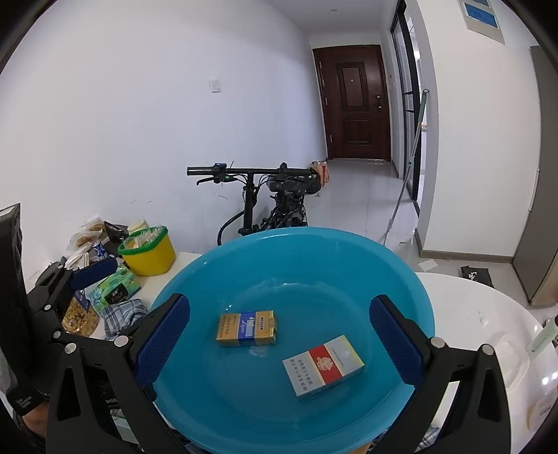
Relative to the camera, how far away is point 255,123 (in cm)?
149.6

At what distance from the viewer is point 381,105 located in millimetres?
2915

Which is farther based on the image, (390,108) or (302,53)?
(390,108)

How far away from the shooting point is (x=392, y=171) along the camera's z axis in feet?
9.947

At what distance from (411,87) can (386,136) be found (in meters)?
1.838

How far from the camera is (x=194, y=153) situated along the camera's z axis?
100.2cm

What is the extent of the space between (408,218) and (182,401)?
2201 millimetres

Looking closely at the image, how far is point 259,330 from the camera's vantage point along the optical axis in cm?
28.5

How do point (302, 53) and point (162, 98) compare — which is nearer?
point (162, 98)

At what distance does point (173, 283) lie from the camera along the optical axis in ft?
0.952

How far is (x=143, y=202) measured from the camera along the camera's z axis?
761 mm

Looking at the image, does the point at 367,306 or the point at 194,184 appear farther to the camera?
the point at 194,184

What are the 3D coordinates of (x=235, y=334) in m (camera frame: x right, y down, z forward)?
(-0.061, 0.147, 0.282)

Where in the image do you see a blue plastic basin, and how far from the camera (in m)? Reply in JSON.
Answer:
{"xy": [314, 244], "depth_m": 0.353}

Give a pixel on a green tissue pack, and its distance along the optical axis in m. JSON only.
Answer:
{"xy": [113, 290], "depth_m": 0.365}

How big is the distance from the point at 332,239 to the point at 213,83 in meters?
1.215

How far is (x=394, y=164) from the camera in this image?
126.36 inches

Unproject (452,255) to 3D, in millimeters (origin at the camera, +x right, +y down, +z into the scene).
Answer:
(1325, 170, 1221)

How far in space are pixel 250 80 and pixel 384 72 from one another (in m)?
2.810
